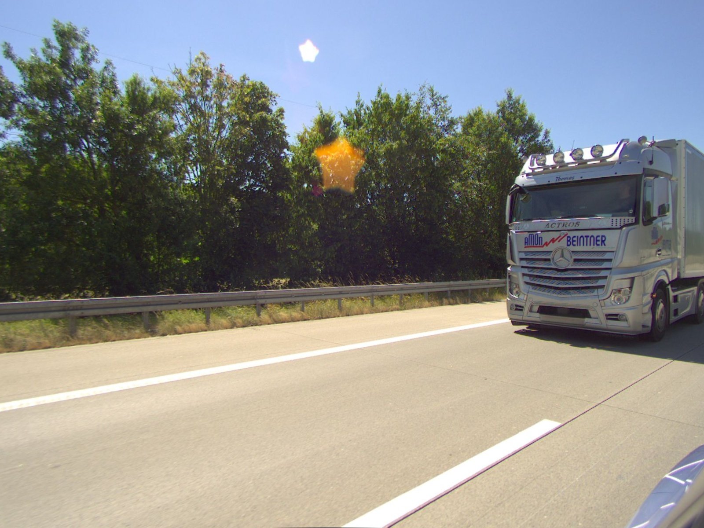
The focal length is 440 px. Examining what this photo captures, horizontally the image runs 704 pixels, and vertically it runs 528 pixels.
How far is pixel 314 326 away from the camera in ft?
31.4

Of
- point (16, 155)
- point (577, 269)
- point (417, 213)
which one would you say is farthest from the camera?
point (417, 213)

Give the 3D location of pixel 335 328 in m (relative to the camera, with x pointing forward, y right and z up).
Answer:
(9.31, -0.36, -1.32)

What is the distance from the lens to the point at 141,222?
12813 millimetres

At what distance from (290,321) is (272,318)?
1.54ft

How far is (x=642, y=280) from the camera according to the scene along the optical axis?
25.8 ft

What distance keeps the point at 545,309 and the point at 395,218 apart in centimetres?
1117

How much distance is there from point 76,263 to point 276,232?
784cm

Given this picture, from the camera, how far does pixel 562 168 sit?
8.90m

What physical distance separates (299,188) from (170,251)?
7766 millimetres

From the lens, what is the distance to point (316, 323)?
394 inches

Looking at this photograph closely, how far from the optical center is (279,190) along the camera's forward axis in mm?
19594

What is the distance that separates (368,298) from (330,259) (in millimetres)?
3312

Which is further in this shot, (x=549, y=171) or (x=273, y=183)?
(x=273, y=183)

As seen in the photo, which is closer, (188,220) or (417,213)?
(188,220)

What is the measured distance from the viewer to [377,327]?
945 centimetres

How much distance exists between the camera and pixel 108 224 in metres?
12.1

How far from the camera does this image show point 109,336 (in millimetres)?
7853

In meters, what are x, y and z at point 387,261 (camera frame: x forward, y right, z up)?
(20.15, 1.59, 0.12)

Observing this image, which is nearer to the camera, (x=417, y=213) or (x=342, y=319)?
(x=342, y=319)

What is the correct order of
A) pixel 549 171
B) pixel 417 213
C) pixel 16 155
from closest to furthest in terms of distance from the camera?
pixel 549 171 < pixel 16 155 < pixel 417 213

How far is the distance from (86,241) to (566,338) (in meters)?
12.0

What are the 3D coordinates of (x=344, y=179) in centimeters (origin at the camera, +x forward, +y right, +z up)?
(2084, -39, 388)
